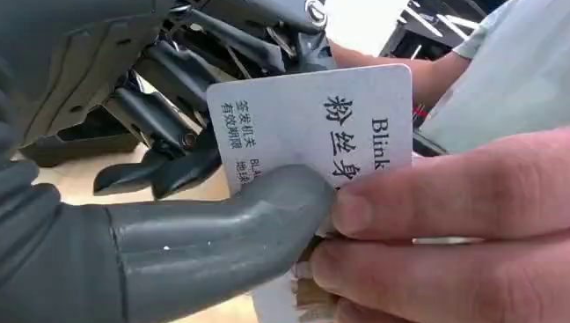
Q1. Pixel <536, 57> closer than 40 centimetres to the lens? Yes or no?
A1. No

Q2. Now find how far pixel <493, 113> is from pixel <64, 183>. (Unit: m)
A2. About 0.56 metres

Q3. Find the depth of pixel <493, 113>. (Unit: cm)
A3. About 52 centimetres

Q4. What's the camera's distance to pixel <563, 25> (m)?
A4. About 0.48 metres

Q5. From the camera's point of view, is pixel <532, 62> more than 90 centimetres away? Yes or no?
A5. No

